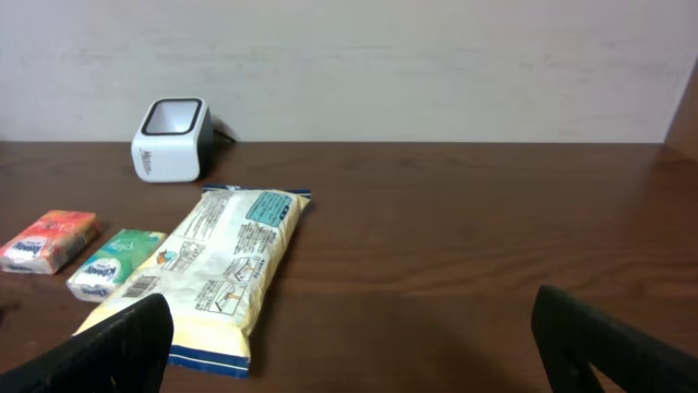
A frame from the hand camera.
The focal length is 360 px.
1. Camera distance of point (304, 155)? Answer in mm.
approx. 567mm
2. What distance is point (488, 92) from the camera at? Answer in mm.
approx. 565mm
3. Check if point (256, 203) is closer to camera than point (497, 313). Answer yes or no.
no
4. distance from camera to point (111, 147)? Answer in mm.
approx. 601mm
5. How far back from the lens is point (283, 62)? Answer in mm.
approx. 546mm
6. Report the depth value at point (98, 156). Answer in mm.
approx. 571mm
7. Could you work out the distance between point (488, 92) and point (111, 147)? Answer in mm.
approx. 635mm
